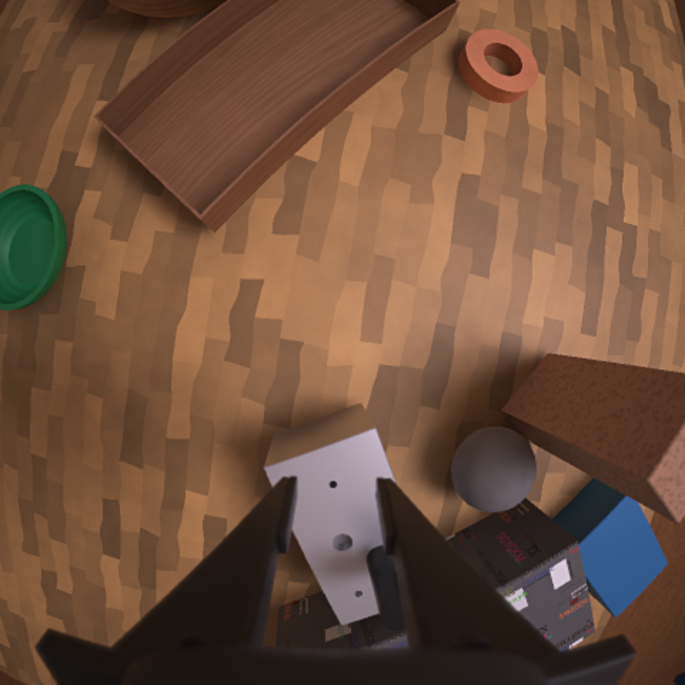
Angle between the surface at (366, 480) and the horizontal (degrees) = 0
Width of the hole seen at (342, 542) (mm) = 11
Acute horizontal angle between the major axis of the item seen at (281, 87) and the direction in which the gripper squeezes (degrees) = 48
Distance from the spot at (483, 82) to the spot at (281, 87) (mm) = 145
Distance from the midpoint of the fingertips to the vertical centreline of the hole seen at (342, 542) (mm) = 68
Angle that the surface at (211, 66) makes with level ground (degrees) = 0
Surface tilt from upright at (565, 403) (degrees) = 0
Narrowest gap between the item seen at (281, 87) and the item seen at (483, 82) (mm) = 21
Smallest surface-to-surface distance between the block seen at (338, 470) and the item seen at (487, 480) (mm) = 37
